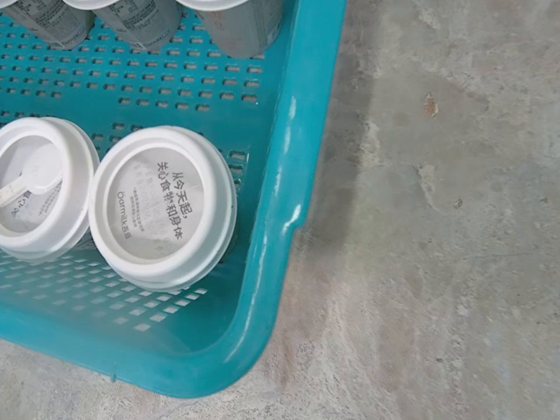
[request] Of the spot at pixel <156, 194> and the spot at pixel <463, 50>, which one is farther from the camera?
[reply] spot at pixel <463, 50>
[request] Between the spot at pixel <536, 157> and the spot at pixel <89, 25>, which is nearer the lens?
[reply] spot at pixel <536, 157>
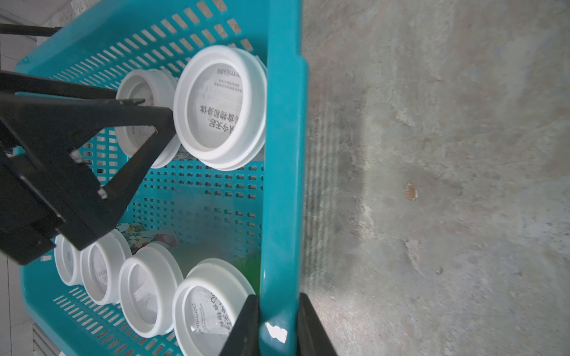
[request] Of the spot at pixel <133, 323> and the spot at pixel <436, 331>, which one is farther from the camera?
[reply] spot at pixel <133, 323>
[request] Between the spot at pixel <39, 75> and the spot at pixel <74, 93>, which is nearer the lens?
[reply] spot at pixel <74, 93>
